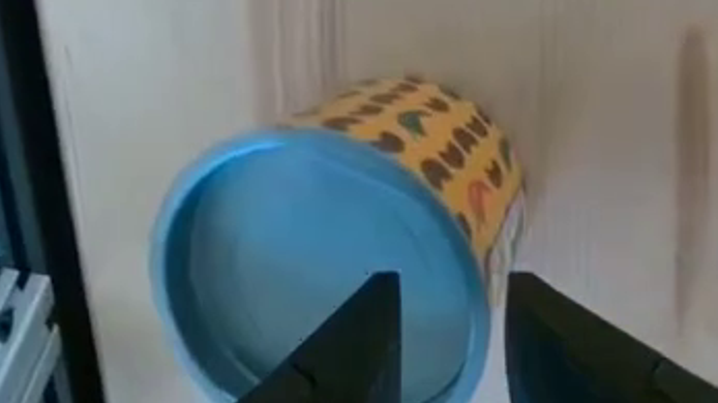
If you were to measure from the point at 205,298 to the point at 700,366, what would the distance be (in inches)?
4.59

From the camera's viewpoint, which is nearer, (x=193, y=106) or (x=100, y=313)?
(x=193, y=106)

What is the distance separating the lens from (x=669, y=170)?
5.76 inches

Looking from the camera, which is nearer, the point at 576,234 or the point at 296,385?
the point at 296,385

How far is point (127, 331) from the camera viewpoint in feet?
0.753

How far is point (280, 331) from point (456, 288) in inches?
1.62

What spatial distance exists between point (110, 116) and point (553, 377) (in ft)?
0.521

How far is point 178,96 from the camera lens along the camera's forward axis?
19.0 cm

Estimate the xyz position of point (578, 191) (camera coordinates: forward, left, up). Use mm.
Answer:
(156, -52, 2)

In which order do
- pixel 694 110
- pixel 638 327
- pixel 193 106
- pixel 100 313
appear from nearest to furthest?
pixel 694 110 → pixel 638 327 → pixel 193 106 → pixel 100 313

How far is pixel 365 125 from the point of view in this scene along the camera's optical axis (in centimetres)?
11.8

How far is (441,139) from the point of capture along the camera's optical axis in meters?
0.126

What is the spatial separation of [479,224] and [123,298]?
14.9 centimetres

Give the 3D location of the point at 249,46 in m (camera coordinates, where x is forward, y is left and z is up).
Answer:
(0.176, 0.028, 0.040)

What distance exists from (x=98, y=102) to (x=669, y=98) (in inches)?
6.14

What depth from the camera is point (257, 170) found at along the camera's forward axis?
12.3 centimetres

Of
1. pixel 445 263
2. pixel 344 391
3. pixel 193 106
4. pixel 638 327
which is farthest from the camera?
pixel 193 106

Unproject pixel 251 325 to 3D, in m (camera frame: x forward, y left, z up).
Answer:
(0.139, 0.022, -0.025)

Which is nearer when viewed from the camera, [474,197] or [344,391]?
[344,391]

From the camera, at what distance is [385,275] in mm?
100

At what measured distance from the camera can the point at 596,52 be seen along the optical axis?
0.144 meters

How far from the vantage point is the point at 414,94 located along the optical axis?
14.2 cm

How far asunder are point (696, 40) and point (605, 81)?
2.0cm
